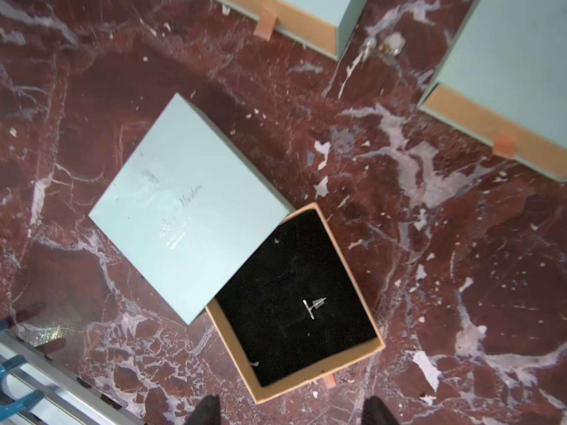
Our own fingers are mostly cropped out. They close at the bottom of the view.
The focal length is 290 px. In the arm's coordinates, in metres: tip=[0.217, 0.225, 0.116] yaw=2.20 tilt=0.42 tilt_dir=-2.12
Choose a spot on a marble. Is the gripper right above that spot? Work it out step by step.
Marble: at (537, 280)
Going straight down, the gripper lands at: (314, 317)
Error right in the picture ≈ 0.136 m
Error up in the picture ≈ 0.024 m
Picture right, in the arm's axes = (cos(yaw), sin(yaw)) = (cos(2.20), sin(2.20)) = (-0.589, 0.808)
Picture up, in the arm's axes = (-sin(yaw), cos(yaw)) = (-0.808, -0.589)
Move = error right × picture right + error up × picture up = 0.136 × (-0.589, 0.808) + 0.024 × (-0.808, -0.589) = (-0.099, 0.096) m
New position = tip + move = (0.217, 0.225) + (-0.099, 0.096) = (0.118, 0.321) m
Distance to move = √((-0.099)² + 0.096²) = 0.138 m
Lined up (within 0.02 m)? 0.138 ≥ 0.02, so no
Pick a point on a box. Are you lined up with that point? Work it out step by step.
Box: at (562, 67)
Going straight down, the gripper lands at: (314, 317)
Error right in the picture ≈ 0.115 m
Error up in the picture ≈ 0.124 m
Picture right, in the arm's axes = (cos(yaw), sin(yaw)) = (cos(2.20), sin(2.20)) = (-0.589, 0.808)
Picture up, in the arm's axes = (-sin(yaw), cos(yaw)) = (-0.808, -0.589)
Move = error right × picture right + error up × picture up = 0.115 × (-0.589, 0.808) + 0.124 × (-0.808, -0.589) = (-0.168, 0.020) m
New position = tip + move = (0.217, 0.225) + (-0.168, 0.020) = (0.049, 0.245) m
Distance to move = √((-0.168)² + 0.020²) = 0.169 m
Lined up (within 0.02 m)? 0.169 ≥ 0.02, so no
